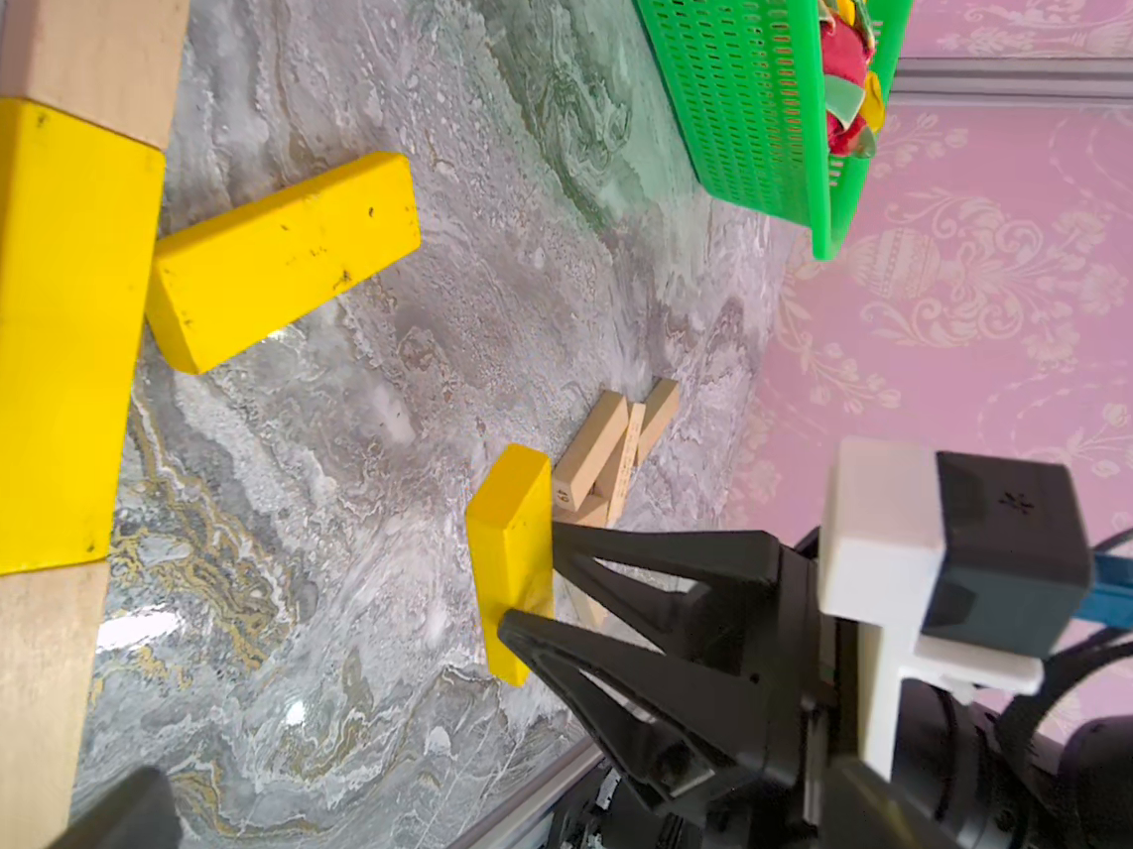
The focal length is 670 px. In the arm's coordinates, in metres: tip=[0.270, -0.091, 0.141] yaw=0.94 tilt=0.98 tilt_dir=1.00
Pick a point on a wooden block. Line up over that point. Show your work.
Wooden block: pixel (15, 627)
Where the gripper would land: (86, 530)
Gap right in the image ≈ -0.019 m
Gap up in the image ≈ -0.014 m
Image right, in the arm's axes = (cos(yaw), sin(yaw)) = (cos(0.94), sin(0.94)) = (0.590, 0.808)
Image up, in the arm's axes = (-sin(yaw), cos(yaw)) = (-0.808, 0.590)
Move = gap right * image right + gap up * image up = -0.019 * (0.590, 0.808) + (-0.014) * (-0.808, 0.590) = (0.000, -0.024) m
New position = tip + move = (0.270, -0.091) + (0.000, -0.024) = (0.270, -0.115) m
Length of the move = sqrt(0.000^2 + (-0.024)^2) = 0.024 m
Lined up before moving (within 0.02 m)? 0.024 >= 0.02, so no
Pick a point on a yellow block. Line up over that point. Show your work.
Yellow block: pixel (246, 271)
Where the gripper would land: (86, 530)
Gap right in the image ≈ 0.052 m
Gap up in the image ≈ 0.046 m
Image right, in the arm's axes = (cos(yaw), sin(yaw)) = (cos(0.94), sin(0.94)) = (0.590, 0.808)
Image up, in the arm's axes = (-sin(yaw), cos(yaw)) = (-0.808, 0.590)
Move = gap right * image right + gap up * image up = 0.052 * (0.590, 0.808) + 0.046 * (-0.808, 0.590) = (-0.006, 0.069) m
New position = tip + move = (0.270, -0.091) + (-0.006, 0.069) = (0.264, -0.022) m
Length of the move = sqrt((-0.006)^2 + 0.069^2) = 0.069 m
Lined up before moving (within 0.02 m)? 0.069 >= 0.02, so no
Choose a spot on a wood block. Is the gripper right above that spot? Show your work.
Wood block: pixel (511, 528)
Where the gripper would land: (86, 530)
Gap right in the image ≈ 0.083 m
Gap up in the image ≈ -0.021 m
Image right, in the arm's axes = (cos(yaw), sin(yaw)) = (cos(0.94), sin(0.94)) = (0.590, 0.808)
Image up, in the arm's axes = (-sin(yaw), cos(yaw)) = (-0.808, 0.590)
Move = gap right * image right + gap up * image up = 0.083 * (0.590, 0.808) + (-0.021) * (-0.808, 0.590) = (0.066, 0.055) m
New position = tip + move = (0.270, -0.091) + (0.066, 0.055) = (0.336, -0.036) m
Length of the move = sqrt(0.066^2 + 0.055^2) = 0.086 m
Lined up (within 0.02 m)? 0.086 >= 0.02, so no
